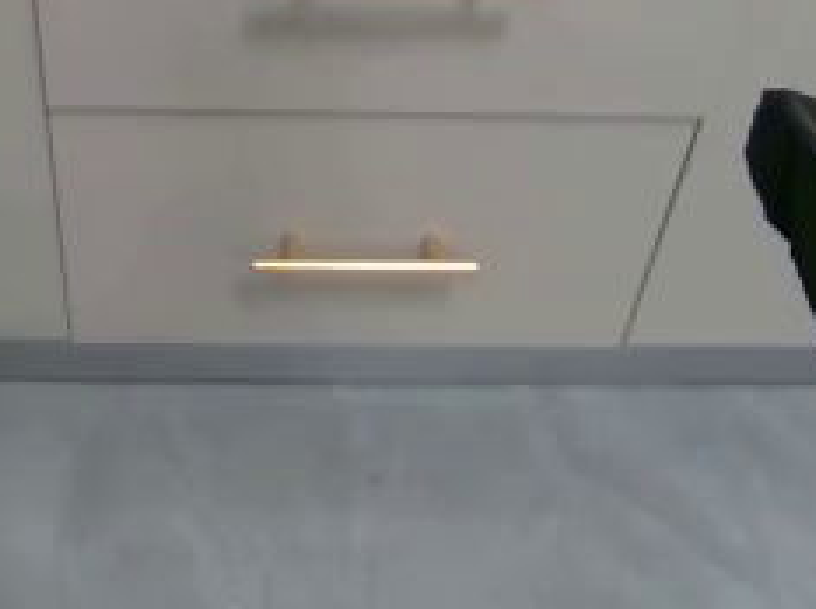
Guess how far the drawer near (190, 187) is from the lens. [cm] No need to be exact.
78 centimetres.
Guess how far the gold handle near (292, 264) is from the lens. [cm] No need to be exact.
81 centimetres.
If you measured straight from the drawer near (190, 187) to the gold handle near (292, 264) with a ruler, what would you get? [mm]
95 millimetres.
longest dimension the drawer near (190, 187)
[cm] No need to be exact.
43 centimetres.
